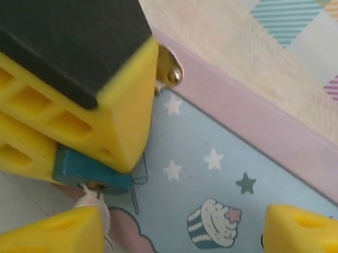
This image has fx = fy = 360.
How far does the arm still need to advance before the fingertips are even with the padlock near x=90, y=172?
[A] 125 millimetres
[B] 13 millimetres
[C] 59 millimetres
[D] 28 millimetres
B
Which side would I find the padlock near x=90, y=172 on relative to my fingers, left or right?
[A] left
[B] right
A
